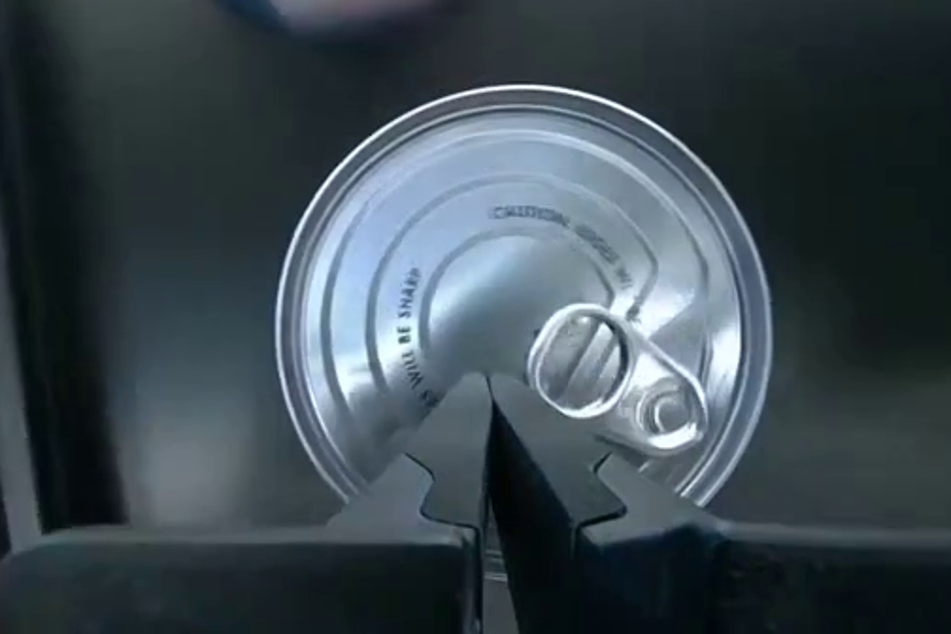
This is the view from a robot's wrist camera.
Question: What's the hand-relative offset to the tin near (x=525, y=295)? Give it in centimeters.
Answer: Right: 0.7 cm, up: 1.7 cm and forward: 1.1 cm.

